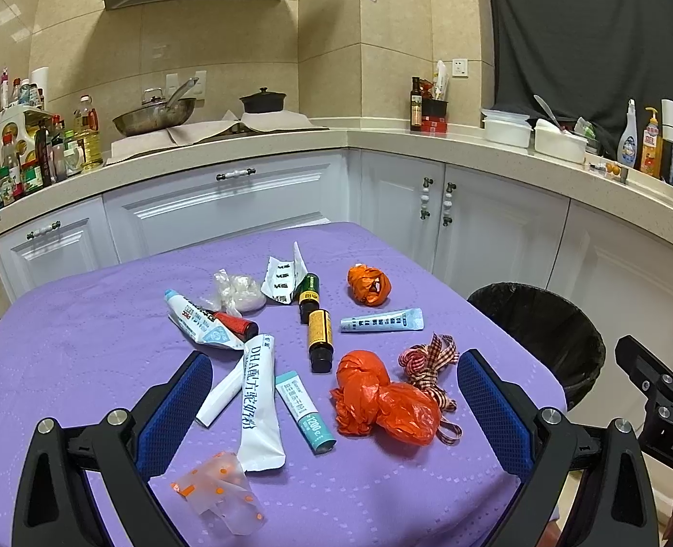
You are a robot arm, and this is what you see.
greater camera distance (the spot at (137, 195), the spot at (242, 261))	The spot at (137, 195).
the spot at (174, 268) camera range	44.5 cm.
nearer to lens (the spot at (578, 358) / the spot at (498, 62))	The spot at (578, 358).
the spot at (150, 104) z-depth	71.5 cm.
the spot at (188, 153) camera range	68.3 cm.
